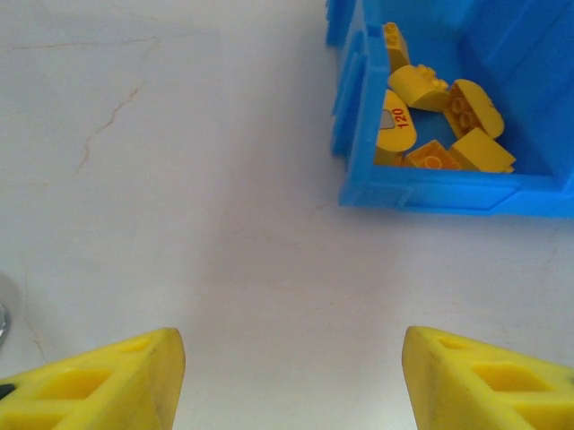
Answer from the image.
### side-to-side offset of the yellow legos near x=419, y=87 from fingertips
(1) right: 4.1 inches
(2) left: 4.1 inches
(1) right: 4.1 inches

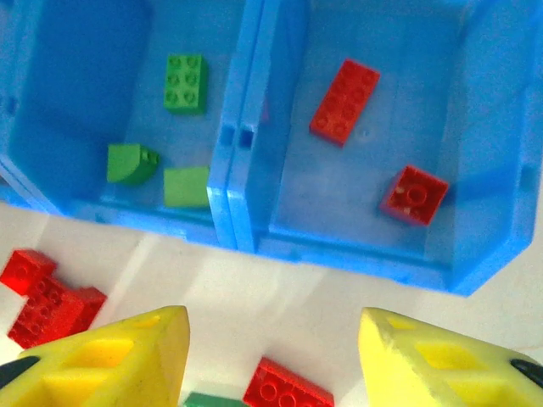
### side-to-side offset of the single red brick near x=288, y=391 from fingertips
Right: 0.5 inches.

